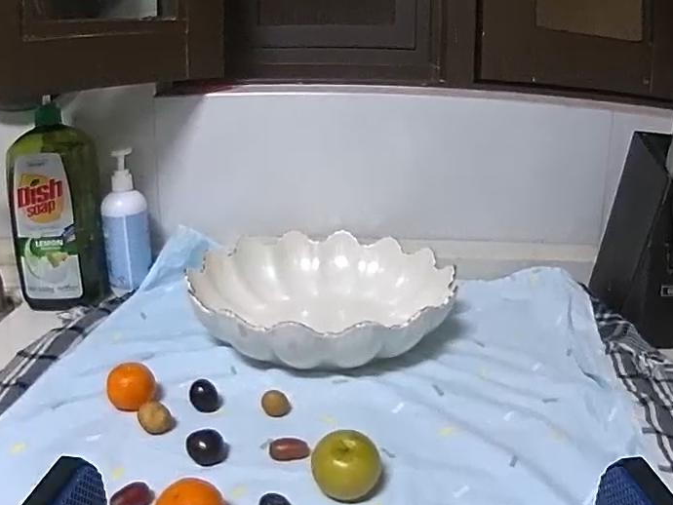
Q1. Estimate the camera-relative 3D coordinates of the green apple. Units: cm. Axes: x right, y down, z forward.
A1. [-0.4, 12.2, 38.3]

